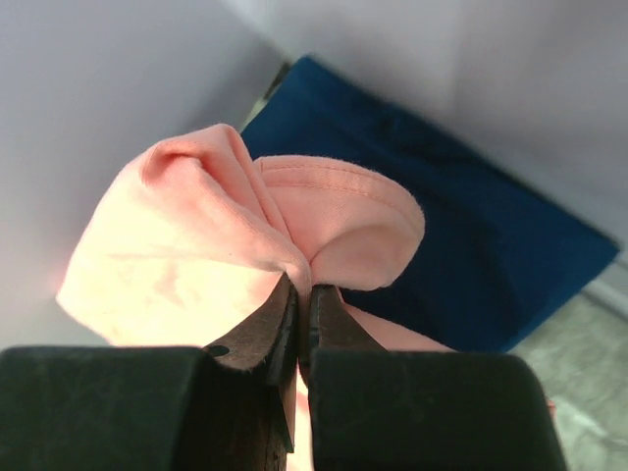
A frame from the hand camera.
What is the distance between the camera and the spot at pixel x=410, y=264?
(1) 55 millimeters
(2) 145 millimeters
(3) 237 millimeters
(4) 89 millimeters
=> 3
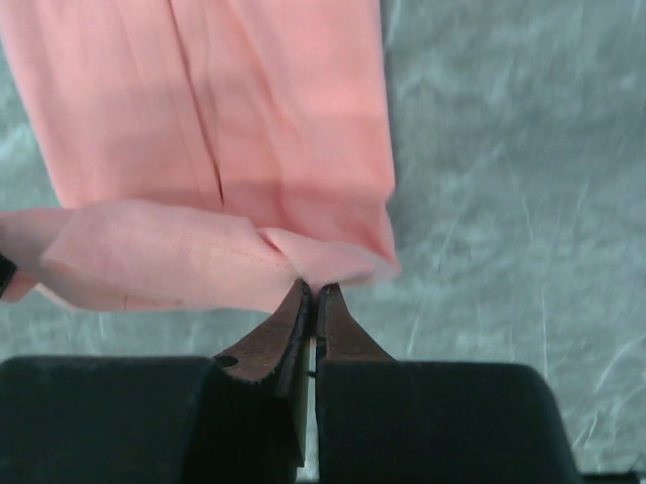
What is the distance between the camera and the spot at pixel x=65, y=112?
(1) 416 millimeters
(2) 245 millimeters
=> 2
